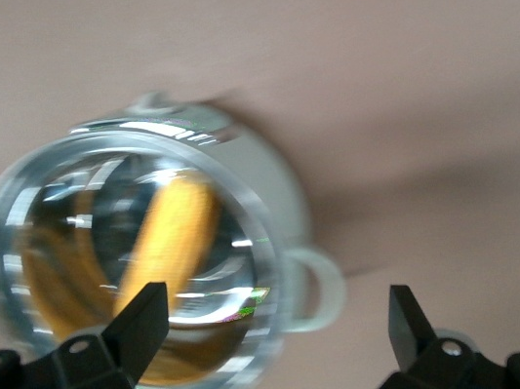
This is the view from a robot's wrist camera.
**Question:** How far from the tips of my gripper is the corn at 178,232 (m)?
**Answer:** About 0.190 meters.

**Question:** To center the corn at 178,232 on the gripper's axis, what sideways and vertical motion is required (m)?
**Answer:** 0.099 meters left; 0.024 meters down.

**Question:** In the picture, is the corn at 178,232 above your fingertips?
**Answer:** Yes.

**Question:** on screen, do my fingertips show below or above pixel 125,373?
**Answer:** Above.

